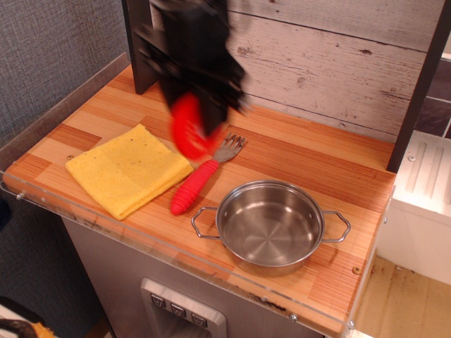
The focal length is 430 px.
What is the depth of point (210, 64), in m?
0.305
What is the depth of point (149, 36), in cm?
33.7
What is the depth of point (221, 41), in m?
0.320
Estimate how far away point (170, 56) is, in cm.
31.9
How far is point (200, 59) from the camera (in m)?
0.311
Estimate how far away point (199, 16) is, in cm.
28.9
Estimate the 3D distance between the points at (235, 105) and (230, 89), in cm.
1.3
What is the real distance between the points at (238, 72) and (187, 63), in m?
0.040
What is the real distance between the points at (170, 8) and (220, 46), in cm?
5.7
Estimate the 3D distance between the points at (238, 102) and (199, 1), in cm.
7.3
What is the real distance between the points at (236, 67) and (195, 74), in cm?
4.2
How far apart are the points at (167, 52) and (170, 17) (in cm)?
3.5
